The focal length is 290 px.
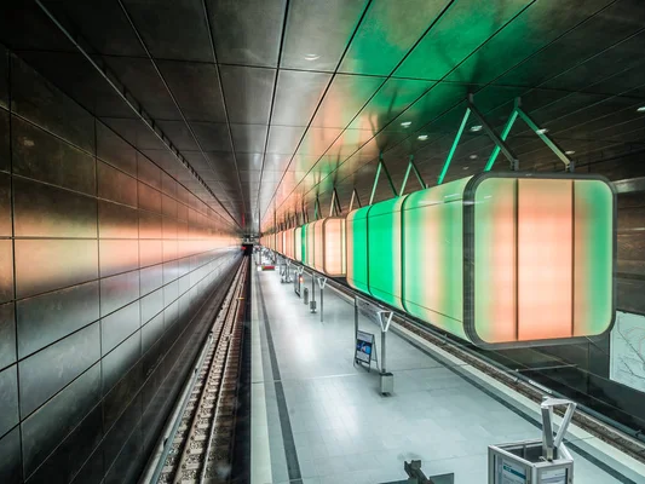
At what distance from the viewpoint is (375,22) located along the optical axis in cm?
203

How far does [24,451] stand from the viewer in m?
2.64

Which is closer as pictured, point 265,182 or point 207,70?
point 207,70

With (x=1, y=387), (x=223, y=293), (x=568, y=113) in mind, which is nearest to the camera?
(x=1, y=387)

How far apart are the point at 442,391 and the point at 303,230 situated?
6163 millimetres

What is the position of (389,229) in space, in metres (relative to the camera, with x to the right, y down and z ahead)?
(0.88, -0.17, 3.97)

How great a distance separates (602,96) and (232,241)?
3044cm

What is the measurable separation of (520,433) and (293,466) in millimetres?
4369

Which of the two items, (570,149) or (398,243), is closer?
(398,243)

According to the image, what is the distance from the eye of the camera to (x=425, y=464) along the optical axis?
487 centimetres

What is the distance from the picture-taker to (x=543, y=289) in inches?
100

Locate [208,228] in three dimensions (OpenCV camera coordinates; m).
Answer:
(-5.95, -0.72, 14.99)

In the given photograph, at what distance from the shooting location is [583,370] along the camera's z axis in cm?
832

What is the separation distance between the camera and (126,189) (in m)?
5.04

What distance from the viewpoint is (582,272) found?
2.59 m

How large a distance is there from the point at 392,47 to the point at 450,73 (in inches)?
30.2

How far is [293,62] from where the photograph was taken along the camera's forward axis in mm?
2449

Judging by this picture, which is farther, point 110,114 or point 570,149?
point 570,149

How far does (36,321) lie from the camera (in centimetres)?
284

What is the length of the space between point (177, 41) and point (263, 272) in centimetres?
3045

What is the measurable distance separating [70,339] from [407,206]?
433cm

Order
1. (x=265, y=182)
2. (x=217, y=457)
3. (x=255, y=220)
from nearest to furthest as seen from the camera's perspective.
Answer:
(x=217, y=457) < (x=265, y=182) < (x=255, y=220)

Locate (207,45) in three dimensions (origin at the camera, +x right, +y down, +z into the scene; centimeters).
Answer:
(-88, -149, 219)
